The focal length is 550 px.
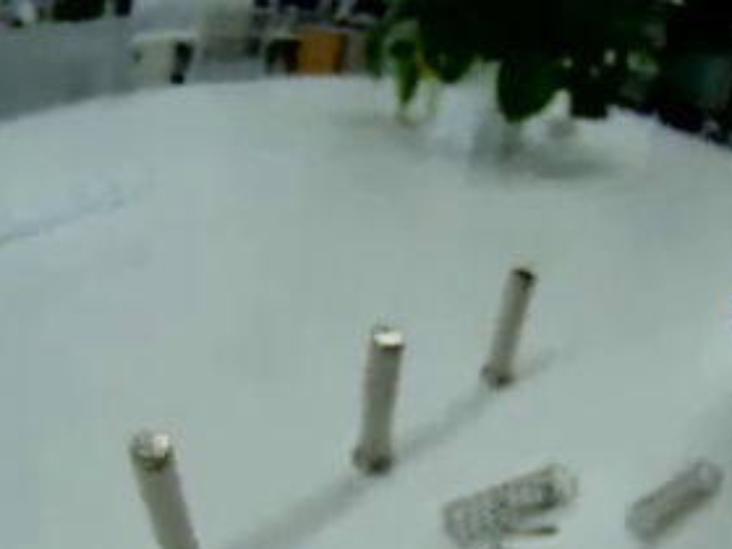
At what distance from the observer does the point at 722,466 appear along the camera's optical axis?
211 millimetres

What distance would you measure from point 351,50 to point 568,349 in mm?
4072

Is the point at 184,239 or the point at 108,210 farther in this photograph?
the point at 108,210

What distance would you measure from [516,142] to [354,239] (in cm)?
41.5

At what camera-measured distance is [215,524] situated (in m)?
0.18

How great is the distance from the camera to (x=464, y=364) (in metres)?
0.27

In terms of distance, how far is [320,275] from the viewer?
343 millimetres

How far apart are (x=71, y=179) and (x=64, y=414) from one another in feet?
1.18

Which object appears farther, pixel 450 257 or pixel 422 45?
pixel 422 45

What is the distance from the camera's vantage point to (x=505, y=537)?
176 millimetres

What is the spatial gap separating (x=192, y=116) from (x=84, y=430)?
637mm

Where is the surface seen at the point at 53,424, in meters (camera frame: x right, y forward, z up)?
(-0.141, 0.212, -0.055)

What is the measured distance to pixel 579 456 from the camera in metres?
0.21

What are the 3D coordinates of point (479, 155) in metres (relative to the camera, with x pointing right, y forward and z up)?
(0.136, 0.681, 0.152)

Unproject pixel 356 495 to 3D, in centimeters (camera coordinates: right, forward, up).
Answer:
(-0.6, 19.2, -7.9)

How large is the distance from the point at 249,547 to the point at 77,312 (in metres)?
0.19

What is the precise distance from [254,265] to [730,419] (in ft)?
0.97

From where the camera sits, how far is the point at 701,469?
0.19 meters

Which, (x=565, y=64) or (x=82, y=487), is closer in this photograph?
(x=82, y=487)

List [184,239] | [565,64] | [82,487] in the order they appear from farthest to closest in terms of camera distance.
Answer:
1. [565,64]
2. [184,239]
3. [82,487]

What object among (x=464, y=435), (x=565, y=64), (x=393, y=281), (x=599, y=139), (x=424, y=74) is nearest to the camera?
(x=464, y=435)

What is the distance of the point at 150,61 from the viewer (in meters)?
2.53

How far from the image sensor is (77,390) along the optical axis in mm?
232
